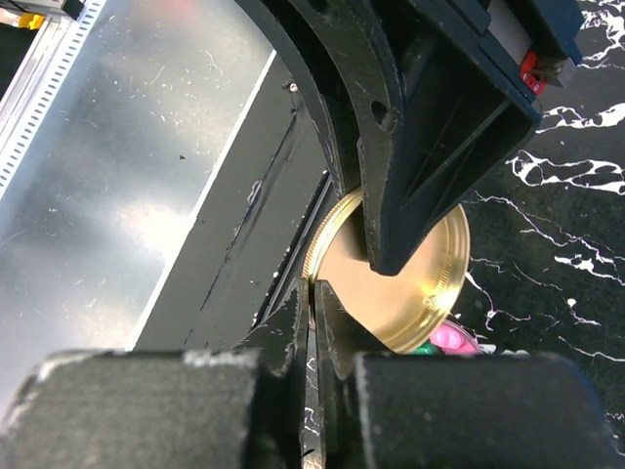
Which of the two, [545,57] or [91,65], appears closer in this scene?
[545,57]

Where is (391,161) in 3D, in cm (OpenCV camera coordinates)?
(2.2, -2.3, 11.4)

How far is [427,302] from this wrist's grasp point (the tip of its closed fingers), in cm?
7.7

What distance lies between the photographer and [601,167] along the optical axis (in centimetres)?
30.3

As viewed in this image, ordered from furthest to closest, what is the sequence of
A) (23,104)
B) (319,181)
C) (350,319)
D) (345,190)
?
(23,104), (319,181), (345,190), (350,319)

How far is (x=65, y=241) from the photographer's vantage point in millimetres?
487

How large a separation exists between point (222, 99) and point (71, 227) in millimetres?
257

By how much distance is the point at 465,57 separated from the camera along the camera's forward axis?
0.310 ft

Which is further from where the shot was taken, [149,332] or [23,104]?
[23,104]

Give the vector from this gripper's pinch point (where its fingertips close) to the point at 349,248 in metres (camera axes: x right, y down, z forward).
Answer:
(0.015, -0.015, 0.006)

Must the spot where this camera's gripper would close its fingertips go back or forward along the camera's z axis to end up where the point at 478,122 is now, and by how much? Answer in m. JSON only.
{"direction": "back", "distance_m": 0.032}

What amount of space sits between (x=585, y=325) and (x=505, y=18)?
0.270 metres

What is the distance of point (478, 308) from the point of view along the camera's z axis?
311mm

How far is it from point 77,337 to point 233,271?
21.9 centimetres

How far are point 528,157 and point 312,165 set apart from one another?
19.7 cm

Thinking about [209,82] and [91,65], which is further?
[91,65]

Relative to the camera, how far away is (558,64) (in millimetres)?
105

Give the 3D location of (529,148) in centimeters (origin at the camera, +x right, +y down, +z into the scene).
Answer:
(18.3, -7.7, 32.4)

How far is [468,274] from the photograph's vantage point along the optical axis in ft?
1.047

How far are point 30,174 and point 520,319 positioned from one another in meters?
0.641

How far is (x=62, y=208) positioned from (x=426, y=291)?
50.3 cm

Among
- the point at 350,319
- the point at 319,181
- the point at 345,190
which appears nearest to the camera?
the point at 350,319

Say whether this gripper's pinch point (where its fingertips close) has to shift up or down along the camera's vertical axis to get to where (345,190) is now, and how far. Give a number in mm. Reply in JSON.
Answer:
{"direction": "up", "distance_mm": 38}

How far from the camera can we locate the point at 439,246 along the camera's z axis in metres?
0.188

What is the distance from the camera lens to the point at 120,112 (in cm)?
50.5

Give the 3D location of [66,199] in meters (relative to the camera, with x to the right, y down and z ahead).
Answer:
(-0.332, -0.052, 0.504)

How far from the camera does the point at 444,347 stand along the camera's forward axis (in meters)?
0.270
